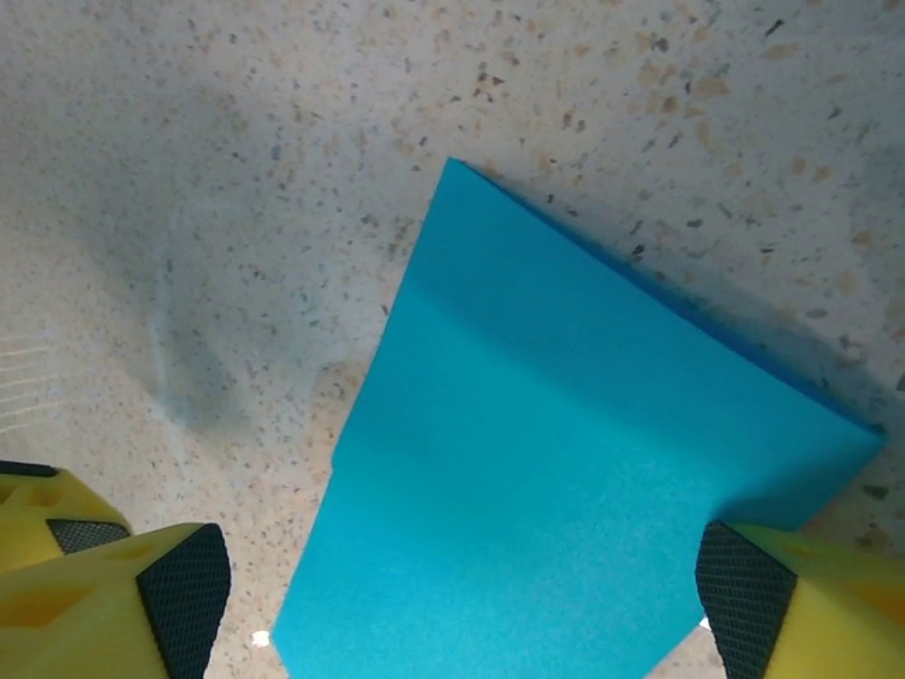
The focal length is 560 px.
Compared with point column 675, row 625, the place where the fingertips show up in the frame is higher.
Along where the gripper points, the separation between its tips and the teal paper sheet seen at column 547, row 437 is 3 cm.
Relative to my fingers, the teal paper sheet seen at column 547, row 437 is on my right.
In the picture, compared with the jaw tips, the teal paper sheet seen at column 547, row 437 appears higher.
